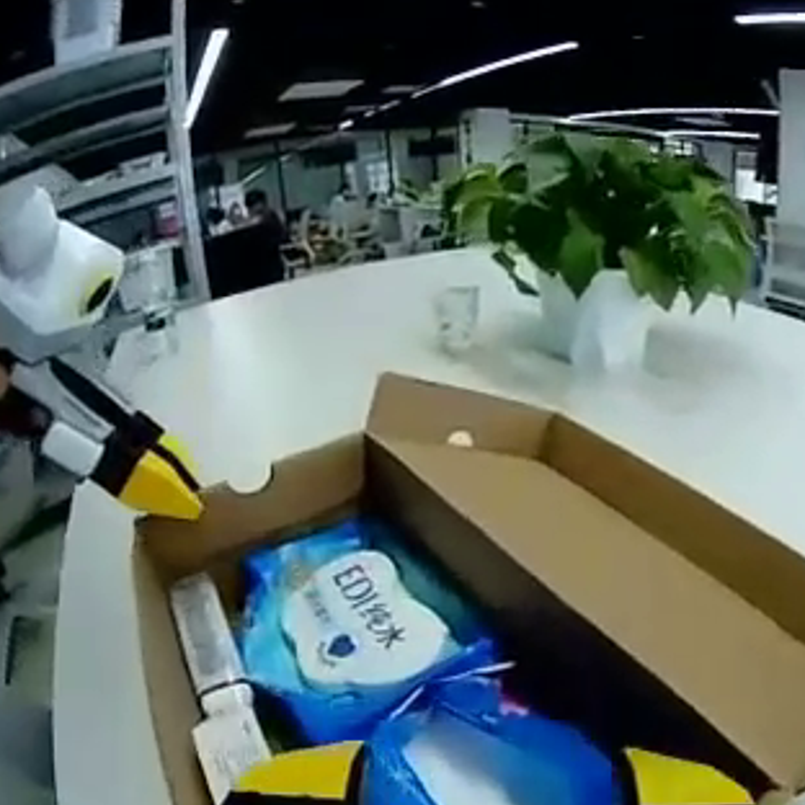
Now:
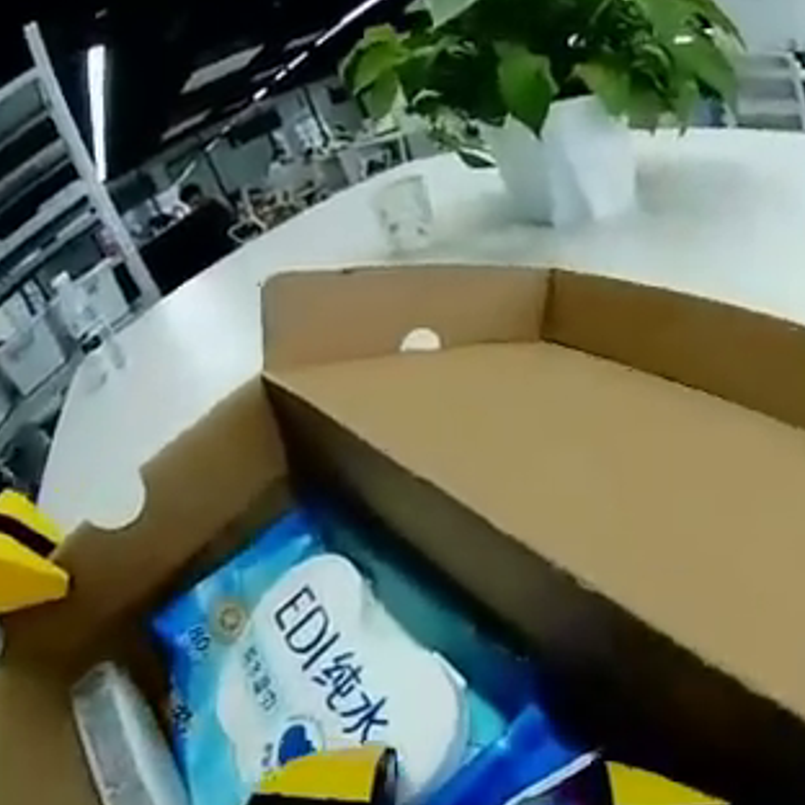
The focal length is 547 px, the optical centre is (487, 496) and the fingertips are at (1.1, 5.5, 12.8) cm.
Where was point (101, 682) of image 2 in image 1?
[202, 584]
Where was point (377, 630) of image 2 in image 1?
[400, 595]
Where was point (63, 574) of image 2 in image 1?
[200, 506]
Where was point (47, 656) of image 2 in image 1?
[162, 558]
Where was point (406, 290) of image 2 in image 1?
[462, 405]
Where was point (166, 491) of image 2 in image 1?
[284, 483]
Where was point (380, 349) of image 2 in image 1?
[436, 438]
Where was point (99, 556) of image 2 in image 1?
[225, 505]
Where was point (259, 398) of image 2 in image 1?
[359, 446]
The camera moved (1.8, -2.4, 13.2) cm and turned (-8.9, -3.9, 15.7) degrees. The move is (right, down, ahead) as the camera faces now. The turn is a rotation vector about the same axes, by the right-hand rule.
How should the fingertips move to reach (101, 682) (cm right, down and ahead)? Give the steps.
Same point in image 1: (202, 584)
Lens distortion: too large to triangulate
Depth ~ 16.5 cm
Right of the camera ~ -15.1 cm
Down from the camera ~ 7.2 cm
Offset = (right, down, depth) - fingertips = (-15.1, 7.2, 16.5) - (1.1, 5.5, 12.8) = (-16.2, 1.7, 3.7) cm
Between the fingers? no
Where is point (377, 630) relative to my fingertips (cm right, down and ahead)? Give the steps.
Same point in image 1: (400, 595)
Lens distortion: small
Without the rotation = (400, 595) rotated by (8.9, 3.9, -15.7) degrees = (456, 524)
Parallax in y = 524 - 630 = -106 px
Pixels from centre = 524 - 496 = 28 px
Depth = (focal length * move down - pixels from centre * move ahead) / parallax = (547 * (-2.4) - 28 * 13.2) / (-106) = (-1312.8 - 369.6) / (-106) = -1682.4 / (-106) = 15.9 cm
Right of the camera ~ -3.3 cm
Down from the camera ~ 4.0 cm
Offset = (right, down, depth) - fingertips = (-3.3, 4.0, 15.9) - (1.1, 5.5, 12.8) = (-4.4, -1.5, 3.1) cm
Between the fingers? no
